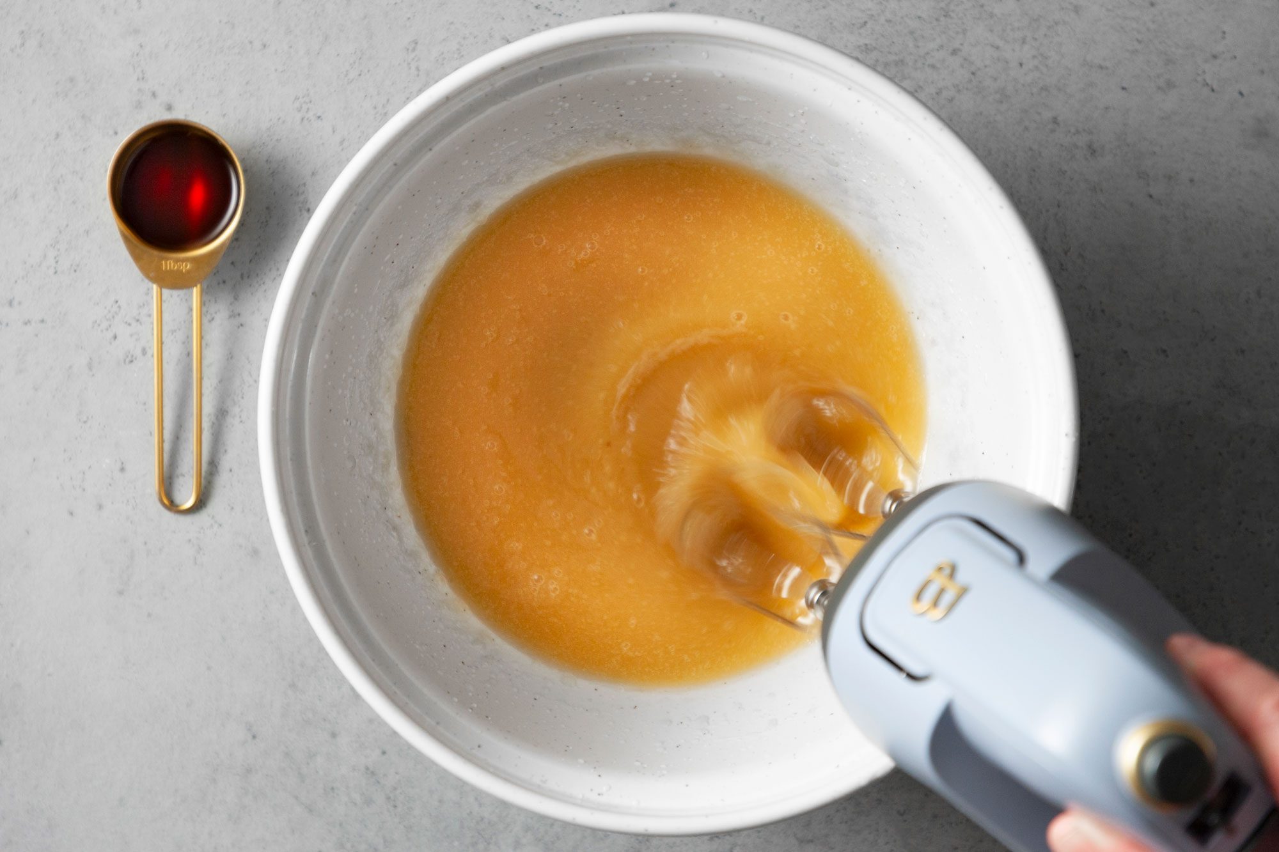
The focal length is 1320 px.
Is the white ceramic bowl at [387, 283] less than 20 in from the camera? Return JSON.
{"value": true}
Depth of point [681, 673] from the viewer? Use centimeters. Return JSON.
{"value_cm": 45.0}
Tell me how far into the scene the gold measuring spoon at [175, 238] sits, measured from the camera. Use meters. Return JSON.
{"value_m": 0.452}
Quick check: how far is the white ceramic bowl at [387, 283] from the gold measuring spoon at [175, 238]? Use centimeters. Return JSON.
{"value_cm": 8.4}
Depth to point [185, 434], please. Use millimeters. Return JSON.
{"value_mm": 461}
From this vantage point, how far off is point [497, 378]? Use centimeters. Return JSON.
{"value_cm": 45.7}
